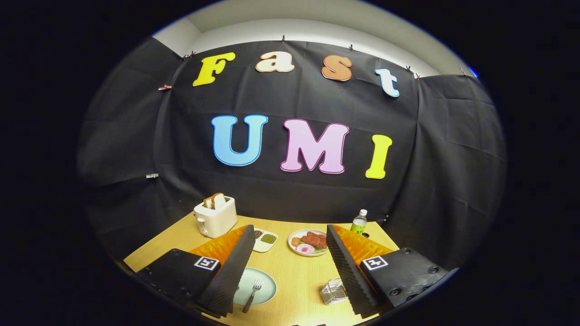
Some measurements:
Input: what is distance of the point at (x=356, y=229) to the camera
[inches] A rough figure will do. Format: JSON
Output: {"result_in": 20}
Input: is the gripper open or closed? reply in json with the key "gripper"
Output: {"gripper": "open"}
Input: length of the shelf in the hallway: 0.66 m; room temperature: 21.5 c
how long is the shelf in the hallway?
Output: 0.66 m long
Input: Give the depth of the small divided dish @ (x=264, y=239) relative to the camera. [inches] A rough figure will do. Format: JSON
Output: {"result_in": 23}
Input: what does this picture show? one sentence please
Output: a fisheye view of a gripper over a wooden table with a toaster, plates, food and a bottle on it, in front of a black curtain with colorful letters spelling "fast umi".
